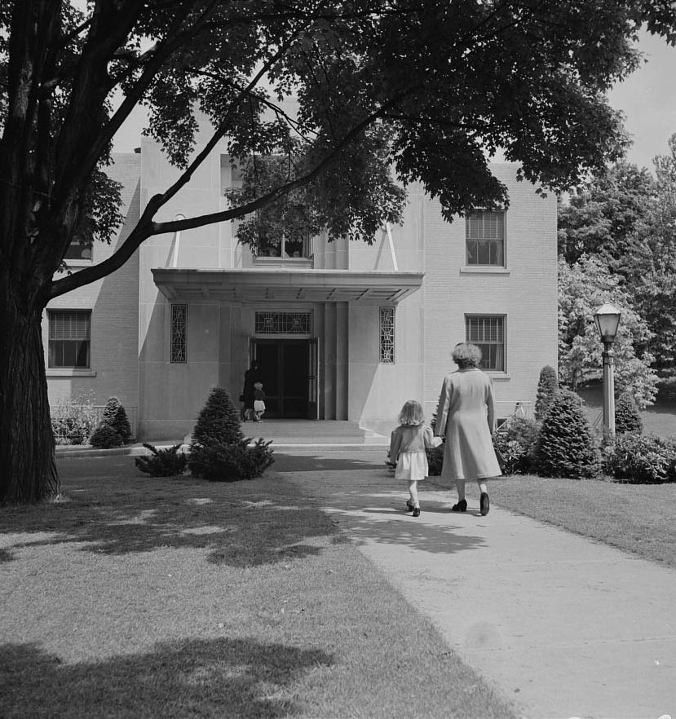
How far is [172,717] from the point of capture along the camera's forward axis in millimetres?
3410

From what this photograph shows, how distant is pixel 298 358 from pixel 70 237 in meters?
17.4

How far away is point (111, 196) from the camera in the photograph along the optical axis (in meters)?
14.0

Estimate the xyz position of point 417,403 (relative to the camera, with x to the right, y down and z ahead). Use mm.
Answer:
(929, 522, 8984)

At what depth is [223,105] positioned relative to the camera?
544 inches

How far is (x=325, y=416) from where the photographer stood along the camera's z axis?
25.1 m

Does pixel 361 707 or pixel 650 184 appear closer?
pixel 361 707

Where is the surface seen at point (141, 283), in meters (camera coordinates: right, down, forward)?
(-6.32, -2.45, 24.61)

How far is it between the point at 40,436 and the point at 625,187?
150 feet

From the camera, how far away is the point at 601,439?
13.8 meters

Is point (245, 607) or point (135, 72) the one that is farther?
point (135, 72)

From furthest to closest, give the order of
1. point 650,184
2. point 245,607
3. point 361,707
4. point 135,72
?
point 650,184 > point 135,72 > point 245,607 > point 361,707

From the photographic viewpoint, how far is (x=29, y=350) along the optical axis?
9.80m

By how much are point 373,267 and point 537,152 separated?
1276cm

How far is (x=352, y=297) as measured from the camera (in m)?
24.4

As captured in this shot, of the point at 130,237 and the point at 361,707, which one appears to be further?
the point at 130,237

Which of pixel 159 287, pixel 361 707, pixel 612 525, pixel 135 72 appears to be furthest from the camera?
pixel 159 287

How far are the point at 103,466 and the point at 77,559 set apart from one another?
35.4ft

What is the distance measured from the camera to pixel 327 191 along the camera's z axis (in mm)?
14180

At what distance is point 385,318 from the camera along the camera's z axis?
25125mm

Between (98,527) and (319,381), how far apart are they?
17.6m

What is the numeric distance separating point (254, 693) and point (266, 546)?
3376 mm

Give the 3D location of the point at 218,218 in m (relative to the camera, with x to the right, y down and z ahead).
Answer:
(-1.70, -2.01, 10.88)
